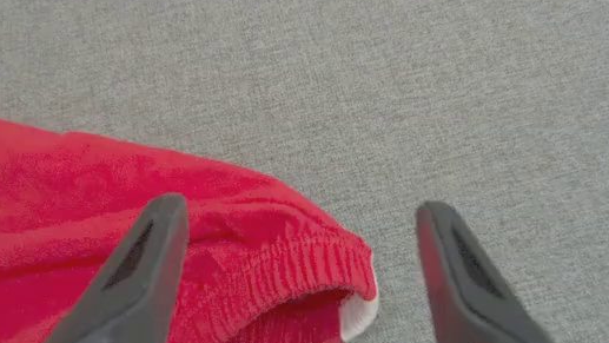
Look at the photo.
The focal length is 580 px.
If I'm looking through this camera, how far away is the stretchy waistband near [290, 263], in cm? 16.5 cm, roughly.
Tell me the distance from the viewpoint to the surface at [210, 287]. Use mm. It's 168 mm away.
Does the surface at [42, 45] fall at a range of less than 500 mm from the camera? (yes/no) Yes
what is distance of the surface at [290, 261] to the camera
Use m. I'd estimate 0.165 m.
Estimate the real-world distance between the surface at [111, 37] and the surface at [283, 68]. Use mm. Close to 77 mm.
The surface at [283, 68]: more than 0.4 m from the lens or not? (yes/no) No
